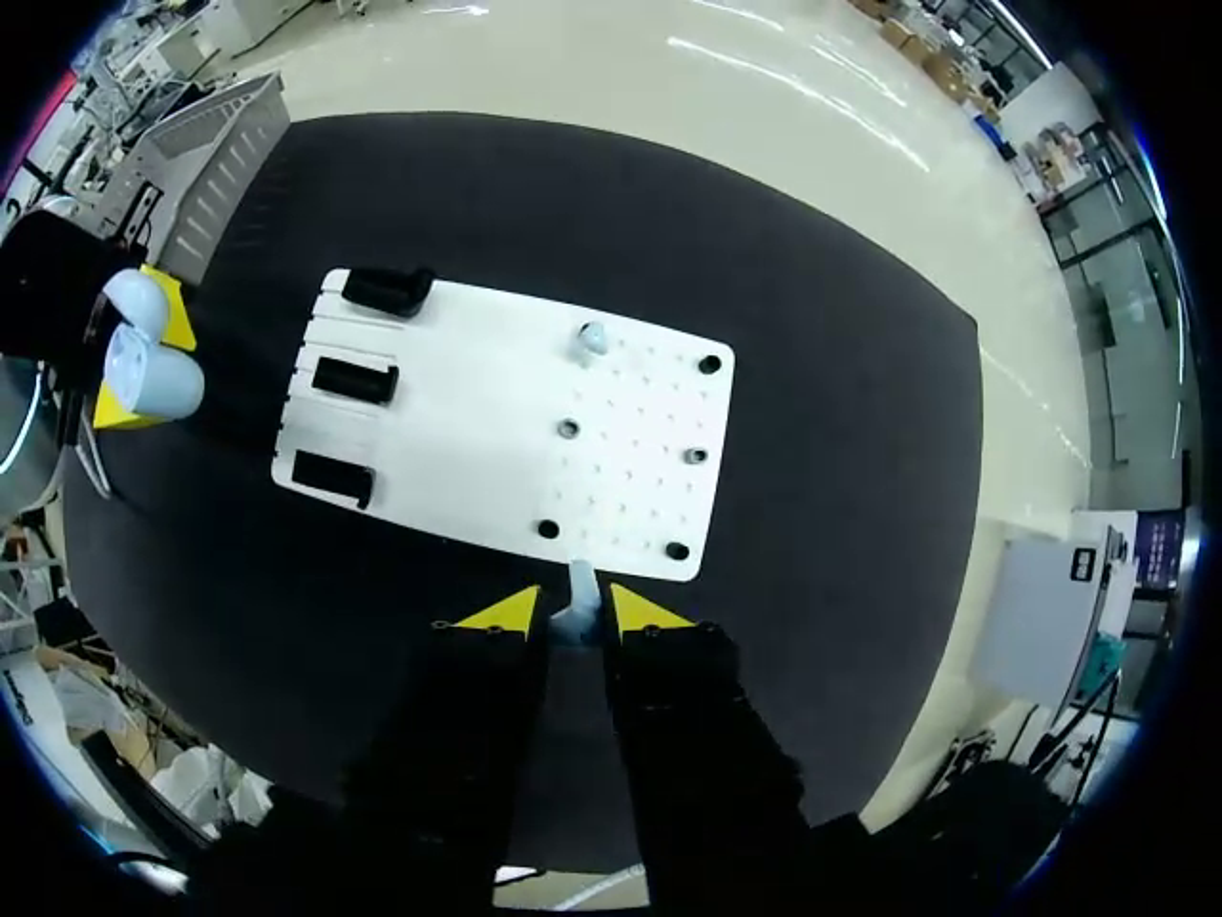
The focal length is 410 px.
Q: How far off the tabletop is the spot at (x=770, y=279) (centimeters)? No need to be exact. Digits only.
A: 0
